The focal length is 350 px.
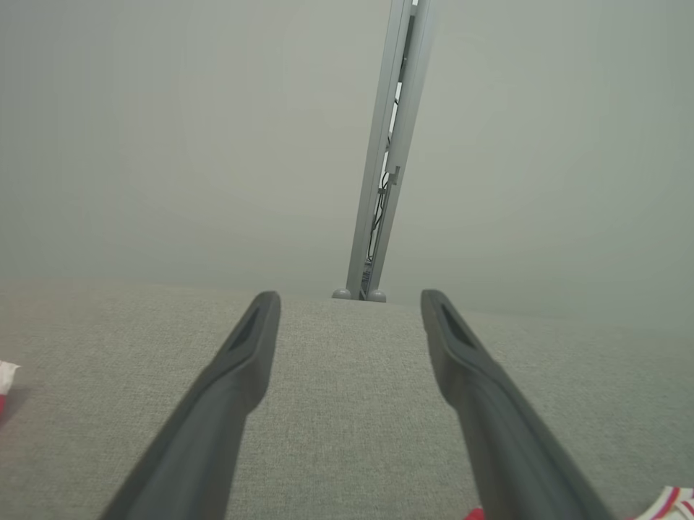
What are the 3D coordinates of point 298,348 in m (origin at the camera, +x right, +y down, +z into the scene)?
(-0.044, 0.082, 0.326)

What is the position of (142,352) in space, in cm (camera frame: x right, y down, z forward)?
(-17.1, 7.8, 29.5)

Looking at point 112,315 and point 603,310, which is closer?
point 112,315

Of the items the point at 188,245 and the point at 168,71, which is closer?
the point at 168,71

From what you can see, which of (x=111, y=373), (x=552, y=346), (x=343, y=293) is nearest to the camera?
(x=111, y=373)

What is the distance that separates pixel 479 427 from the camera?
0.064 meters

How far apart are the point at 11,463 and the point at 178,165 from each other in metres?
0.536

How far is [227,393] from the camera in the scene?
0.069 metres

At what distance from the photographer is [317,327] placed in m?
0.367

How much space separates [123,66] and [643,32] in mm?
865

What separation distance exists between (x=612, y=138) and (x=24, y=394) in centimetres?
89.0

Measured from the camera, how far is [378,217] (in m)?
0.701

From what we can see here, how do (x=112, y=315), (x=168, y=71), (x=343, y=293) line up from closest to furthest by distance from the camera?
(x=112, y=315)
(x=168, y=71)
(x=343, y=293)

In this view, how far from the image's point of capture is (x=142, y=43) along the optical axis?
1.836ft

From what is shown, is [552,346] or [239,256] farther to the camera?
[239,256]

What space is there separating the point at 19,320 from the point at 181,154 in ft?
1.278

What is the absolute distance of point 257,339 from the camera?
83mm

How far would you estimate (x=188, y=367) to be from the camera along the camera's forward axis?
283 millimetres

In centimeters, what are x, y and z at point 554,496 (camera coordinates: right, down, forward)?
(3.1, 3.5, 4.9)

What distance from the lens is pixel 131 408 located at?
0.238m

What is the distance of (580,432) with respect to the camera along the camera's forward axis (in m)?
0.266

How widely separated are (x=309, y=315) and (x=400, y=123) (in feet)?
1.339

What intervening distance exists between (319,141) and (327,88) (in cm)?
8.6
